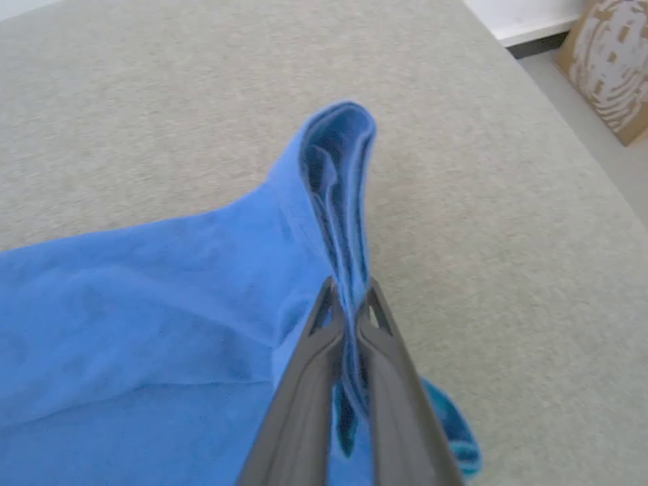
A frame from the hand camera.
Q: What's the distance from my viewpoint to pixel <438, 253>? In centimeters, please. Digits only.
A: 16.6
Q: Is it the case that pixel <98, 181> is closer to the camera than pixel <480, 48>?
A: yes
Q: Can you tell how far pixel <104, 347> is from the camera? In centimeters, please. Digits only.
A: 14.7
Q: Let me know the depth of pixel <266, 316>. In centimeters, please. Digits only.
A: 15.3
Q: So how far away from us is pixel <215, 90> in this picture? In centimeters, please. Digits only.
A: 21.5
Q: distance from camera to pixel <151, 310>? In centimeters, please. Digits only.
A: 15.0
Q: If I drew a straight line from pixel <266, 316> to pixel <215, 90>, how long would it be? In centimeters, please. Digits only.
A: 15.1
